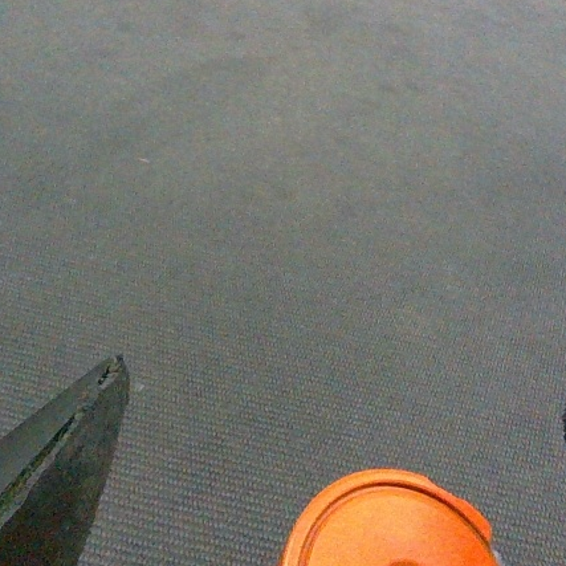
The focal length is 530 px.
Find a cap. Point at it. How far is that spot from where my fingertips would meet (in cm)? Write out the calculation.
Where the fingertips would meet: at (321, 377), depth ≈ 10.1 cm
Cap: at (391, 522), depth ≈ 9.5 cm
Ahead = object depth − fingertip depth = 9.5 − 10.1 = -0.6 cm
Right of the fingertips ≈ 1.2 cm
Down from the fingertips ≈ 2.5 cm
Total distance = √(ahead² + right² + down²) = √((-0.6)² + 1.2² + 2.5²) = 2.8 cm
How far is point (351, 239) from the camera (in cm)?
27.5
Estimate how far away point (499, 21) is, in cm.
58.5
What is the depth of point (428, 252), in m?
0.276
